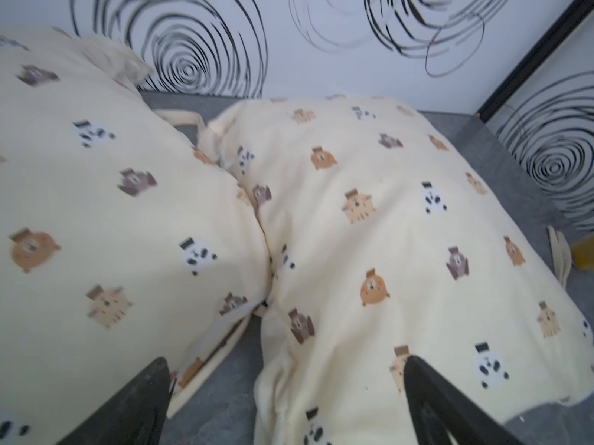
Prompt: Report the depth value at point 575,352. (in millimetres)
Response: 250 millimetres

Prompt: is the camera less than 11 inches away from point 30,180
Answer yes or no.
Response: yes

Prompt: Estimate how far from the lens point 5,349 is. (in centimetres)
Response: 13.9 centimetres

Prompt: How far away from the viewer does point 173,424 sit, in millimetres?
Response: 213 millimetres

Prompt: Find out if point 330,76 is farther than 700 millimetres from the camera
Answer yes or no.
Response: no

